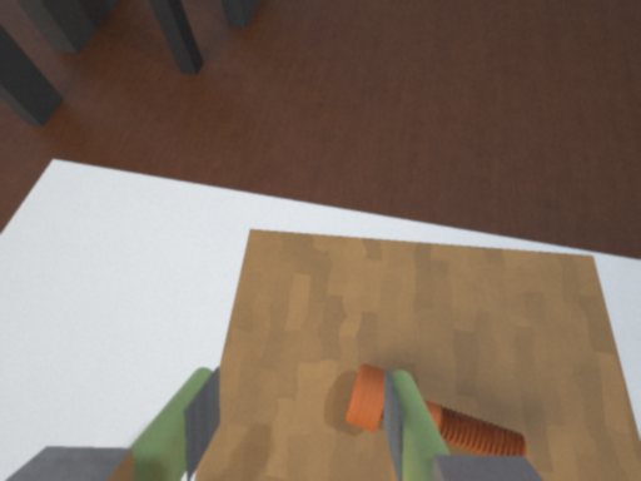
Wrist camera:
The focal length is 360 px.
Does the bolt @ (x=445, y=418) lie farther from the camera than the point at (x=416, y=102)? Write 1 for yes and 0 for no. 0
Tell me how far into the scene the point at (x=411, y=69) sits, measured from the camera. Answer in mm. 1624 mm
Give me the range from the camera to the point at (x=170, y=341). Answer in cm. 27.3 cm
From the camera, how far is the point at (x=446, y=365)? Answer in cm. 25.7 cm
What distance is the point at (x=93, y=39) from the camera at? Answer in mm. 1809 mm
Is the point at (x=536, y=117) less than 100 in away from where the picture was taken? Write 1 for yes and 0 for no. 1
